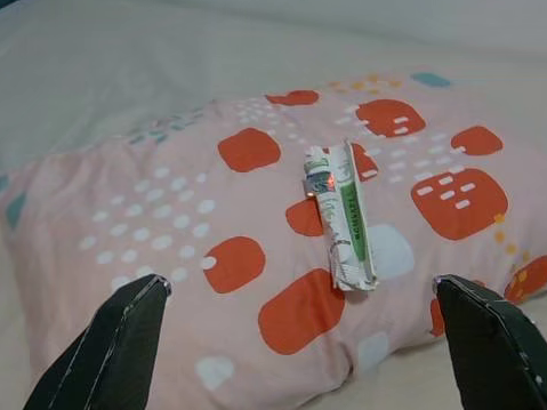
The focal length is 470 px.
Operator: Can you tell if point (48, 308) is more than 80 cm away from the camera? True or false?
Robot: false
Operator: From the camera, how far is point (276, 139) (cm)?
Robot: 45.6 cm
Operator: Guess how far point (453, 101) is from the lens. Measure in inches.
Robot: 21.3 in
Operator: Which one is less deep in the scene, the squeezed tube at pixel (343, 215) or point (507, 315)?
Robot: point (507, 315)
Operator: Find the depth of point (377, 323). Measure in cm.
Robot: 36.9 cm
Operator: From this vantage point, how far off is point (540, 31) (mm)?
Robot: 842 mm
